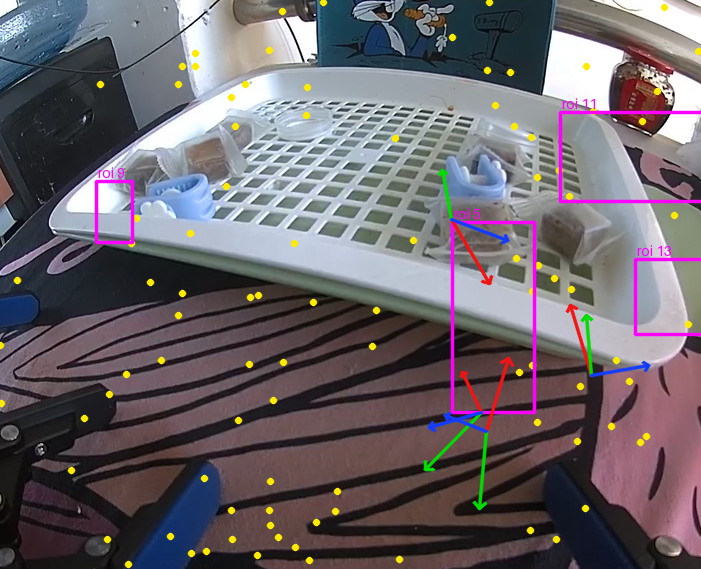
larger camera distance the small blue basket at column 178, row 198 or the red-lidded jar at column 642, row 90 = The red-lidded jar
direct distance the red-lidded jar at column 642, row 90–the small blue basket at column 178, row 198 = 468 millimeters
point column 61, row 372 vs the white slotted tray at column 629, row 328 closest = The white slotted tray at column 629, row 328
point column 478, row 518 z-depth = 93 millimeters
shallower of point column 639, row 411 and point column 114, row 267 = Point column 639, row 411
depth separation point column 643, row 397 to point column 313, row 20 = 355 millimeters
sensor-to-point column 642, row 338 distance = 93 millimeters
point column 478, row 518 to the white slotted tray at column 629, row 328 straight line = 74 millimeters
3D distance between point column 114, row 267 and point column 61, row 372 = 69 millimeters
